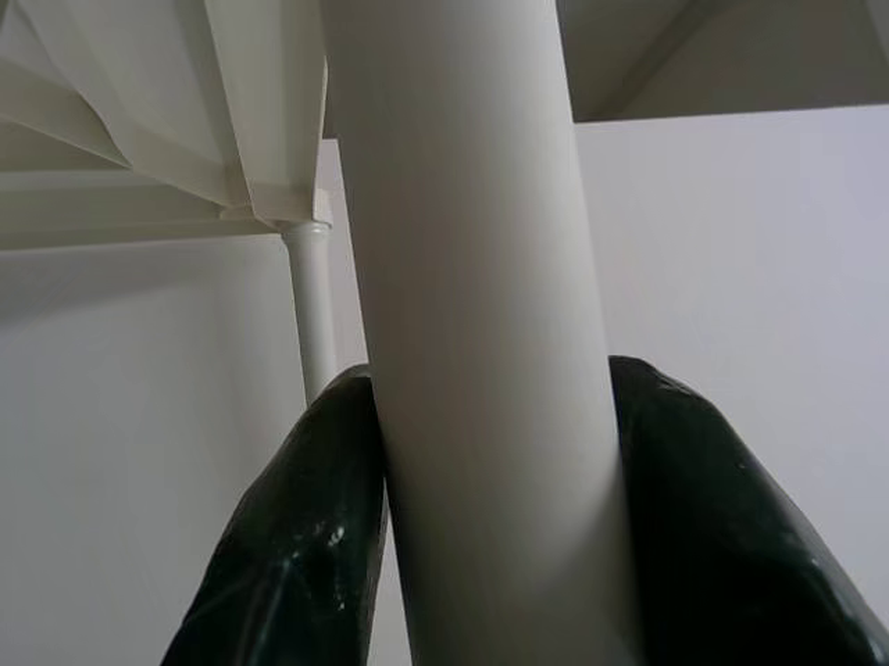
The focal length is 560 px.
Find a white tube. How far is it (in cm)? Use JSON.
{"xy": [467, 208], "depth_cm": 6.7}
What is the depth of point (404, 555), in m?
0.08
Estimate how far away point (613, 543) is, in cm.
6.8
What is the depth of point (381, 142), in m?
0.07
